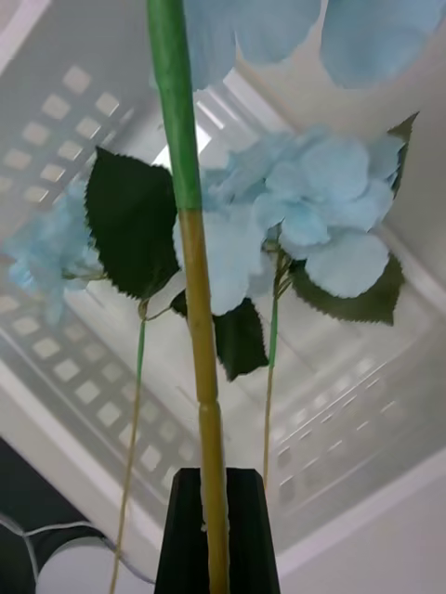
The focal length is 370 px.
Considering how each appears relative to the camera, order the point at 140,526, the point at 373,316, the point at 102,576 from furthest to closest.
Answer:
the point at 102,576 → the point at 373,316 → the point at 140,526

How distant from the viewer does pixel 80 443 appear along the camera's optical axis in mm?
263

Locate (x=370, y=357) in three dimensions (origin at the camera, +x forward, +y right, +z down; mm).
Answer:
(316, 130, 53)

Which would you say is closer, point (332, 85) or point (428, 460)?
point (428, 460)

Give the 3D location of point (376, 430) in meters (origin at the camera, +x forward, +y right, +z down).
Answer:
(0.261, 0.112, 0.096)

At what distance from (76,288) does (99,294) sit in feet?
0.078

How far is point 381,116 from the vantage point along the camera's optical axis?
29.4 centimetres

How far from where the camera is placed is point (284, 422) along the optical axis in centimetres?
33.9

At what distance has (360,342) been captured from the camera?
12.42 inches

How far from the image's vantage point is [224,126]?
307 mm

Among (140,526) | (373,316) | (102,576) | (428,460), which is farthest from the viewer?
(102,576)

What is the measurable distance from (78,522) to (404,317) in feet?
4.969

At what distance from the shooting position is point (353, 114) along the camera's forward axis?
298mm

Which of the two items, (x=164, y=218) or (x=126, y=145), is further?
(x=126, y=145)

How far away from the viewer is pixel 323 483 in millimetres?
259

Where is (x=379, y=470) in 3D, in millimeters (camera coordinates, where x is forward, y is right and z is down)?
(230, 101, 110)

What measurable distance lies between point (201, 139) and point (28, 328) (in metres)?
0.216

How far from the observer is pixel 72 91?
10.38 inches

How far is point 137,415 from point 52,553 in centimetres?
149.4

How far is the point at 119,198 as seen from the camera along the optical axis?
0.759ft

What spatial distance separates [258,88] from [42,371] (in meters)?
0.292

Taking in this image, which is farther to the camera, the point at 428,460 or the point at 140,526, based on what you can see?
the point at 140,526

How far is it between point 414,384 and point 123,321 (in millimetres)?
256
